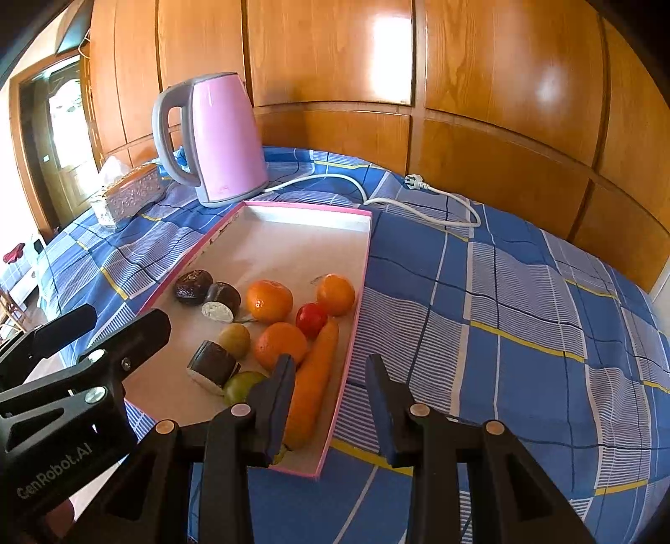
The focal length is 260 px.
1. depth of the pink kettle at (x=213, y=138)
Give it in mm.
Somewhere near 329 mm.
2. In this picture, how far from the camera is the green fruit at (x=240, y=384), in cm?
The camera is 15.2 cm from the green fruit at (x=240, y=384).
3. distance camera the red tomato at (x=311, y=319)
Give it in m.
About 0.197 m.
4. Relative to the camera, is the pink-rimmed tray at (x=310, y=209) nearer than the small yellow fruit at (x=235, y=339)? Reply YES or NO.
NO
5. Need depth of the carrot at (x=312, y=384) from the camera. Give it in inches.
Estimated at 6.2 in.
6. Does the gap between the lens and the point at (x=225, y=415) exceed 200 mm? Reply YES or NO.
NO
